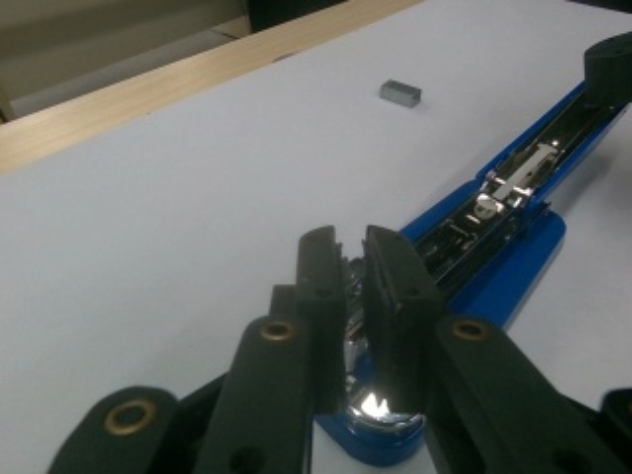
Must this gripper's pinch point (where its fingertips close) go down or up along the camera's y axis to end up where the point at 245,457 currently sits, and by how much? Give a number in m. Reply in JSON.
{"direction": "down", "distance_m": 0.018}

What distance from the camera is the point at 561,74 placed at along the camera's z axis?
12.04 inches

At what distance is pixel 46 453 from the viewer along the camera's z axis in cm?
12.7

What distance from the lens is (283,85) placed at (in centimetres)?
29.2

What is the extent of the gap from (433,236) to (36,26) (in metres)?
1.372

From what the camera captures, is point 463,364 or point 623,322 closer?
point 463,364

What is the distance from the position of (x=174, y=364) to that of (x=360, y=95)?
208mm

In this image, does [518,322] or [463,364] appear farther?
[518,322]

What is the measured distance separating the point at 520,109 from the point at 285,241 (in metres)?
0.183

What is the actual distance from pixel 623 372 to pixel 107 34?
148.2cm

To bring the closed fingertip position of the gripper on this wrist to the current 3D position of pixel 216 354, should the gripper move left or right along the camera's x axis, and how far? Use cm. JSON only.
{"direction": "left", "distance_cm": 4.3}

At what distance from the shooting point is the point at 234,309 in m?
0.164

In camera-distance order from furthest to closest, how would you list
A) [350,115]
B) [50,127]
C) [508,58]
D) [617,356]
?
[508,58] > [50,127] > [350,115] > [617,356]

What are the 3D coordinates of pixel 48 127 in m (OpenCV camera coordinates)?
(-0.188, -0.077, 0.295)

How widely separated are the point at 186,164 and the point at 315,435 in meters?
0.156

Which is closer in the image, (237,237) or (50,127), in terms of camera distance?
(237,237)

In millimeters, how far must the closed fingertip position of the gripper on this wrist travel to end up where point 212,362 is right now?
66

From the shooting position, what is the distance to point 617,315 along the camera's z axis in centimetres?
16.3

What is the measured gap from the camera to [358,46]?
0.339m

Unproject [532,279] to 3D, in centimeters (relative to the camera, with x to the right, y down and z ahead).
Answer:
(8.2, 1.6, 16.4)

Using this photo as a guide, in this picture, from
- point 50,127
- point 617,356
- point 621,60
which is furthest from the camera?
point 50,127

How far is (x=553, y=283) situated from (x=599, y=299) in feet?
0.055

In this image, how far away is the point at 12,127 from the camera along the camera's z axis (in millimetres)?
295

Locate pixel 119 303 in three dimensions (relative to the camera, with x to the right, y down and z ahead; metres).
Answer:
(-0.077, 0.026, 0.166)

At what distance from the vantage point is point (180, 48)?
1452mm

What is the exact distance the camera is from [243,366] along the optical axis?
63mm

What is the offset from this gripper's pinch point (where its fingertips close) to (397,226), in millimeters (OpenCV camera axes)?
(30, -13, 83)
